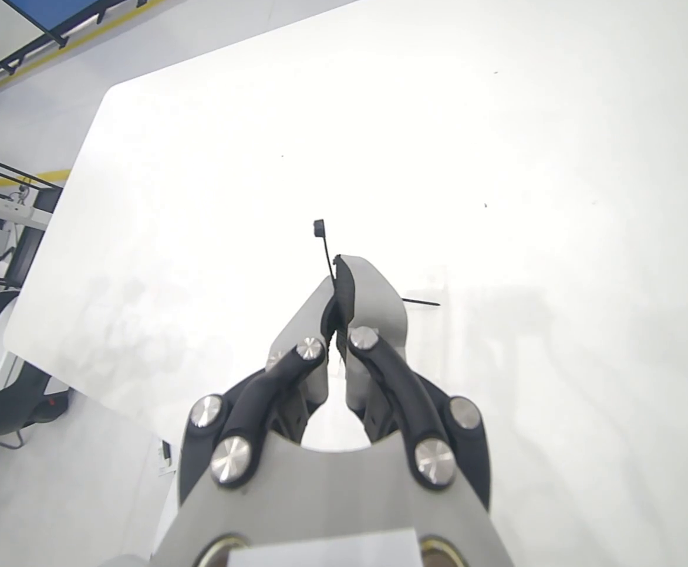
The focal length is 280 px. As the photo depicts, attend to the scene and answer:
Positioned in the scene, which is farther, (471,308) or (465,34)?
(465,34)

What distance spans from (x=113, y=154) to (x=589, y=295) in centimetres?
74.2

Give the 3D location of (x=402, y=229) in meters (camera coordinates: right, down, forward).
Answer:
(0.057, -0.052, 0.250)

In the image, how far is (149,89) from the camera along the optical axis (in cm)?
50.5

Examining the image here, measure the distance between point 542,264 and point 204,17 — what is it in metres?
2.51

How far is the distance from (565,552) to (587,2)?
0.43 meters

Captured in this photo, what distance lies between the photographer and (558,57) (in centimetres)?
22.8

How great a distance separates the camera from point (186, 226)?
0.38 meters

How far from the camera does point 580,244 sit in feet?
0.63

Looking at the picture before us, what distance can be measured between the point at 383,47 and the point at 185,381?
0.46m

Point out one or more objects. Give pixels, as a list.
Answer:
- black zip tie [319, 227]

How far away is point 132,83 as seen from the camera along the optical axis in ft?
1.78

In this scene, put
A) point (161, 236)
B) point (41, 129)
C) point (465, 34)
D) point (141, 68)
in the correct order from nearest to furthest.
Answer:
point (465, 34), point (161, 236), point (141, 68), point (41, 129)

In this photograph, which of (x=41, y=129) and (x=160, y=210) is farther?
(x=41, y=129)

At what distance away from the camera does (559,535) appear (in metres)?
0.16

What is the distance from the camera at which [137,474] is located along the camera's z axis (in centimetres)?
122.0

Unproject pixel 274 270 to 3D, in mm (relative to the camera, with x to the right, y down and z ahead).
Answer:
(-76, -16, 298)

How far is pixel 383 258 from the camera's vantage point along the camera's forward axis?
0.25 metres
